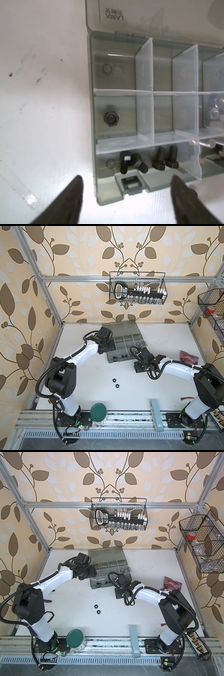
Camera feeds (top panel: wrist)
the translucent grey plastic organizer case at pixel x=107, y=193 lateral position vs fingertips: left by 26 mm
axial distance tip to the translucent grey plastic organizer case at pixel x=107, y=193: 41 mm
